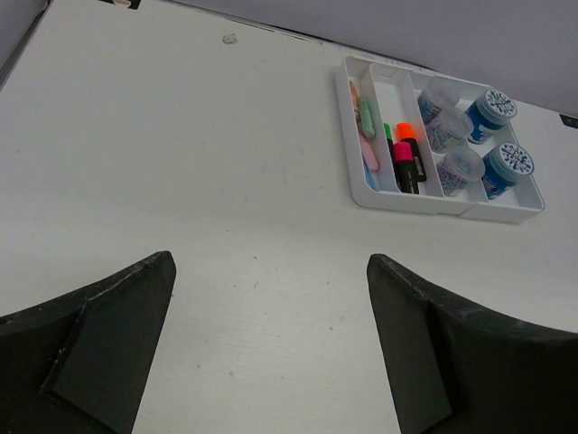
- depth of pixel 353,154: 20.2 inches.
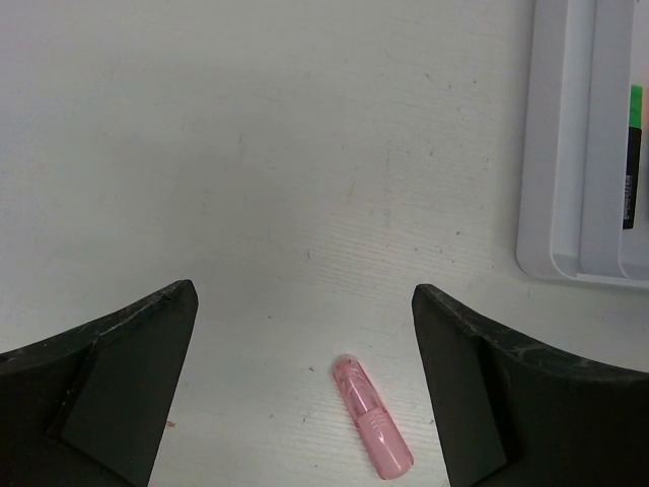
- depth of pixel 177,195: 11.3 inches.
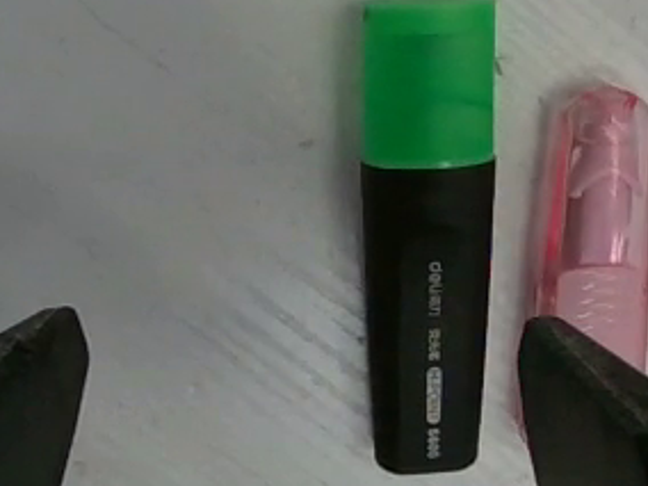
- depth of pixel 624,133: 7.1 inches.
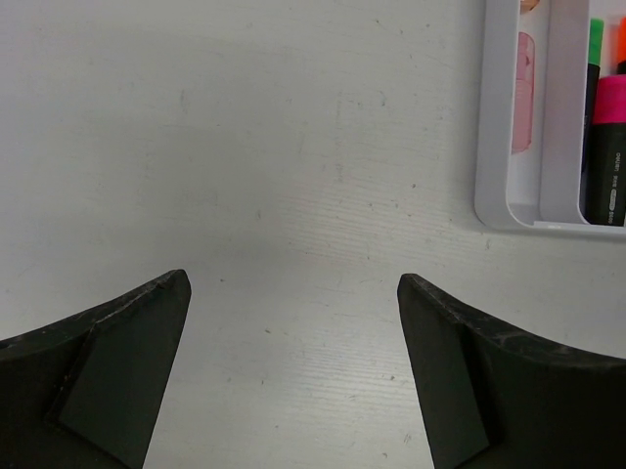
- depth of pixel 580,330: 11.0 inches.
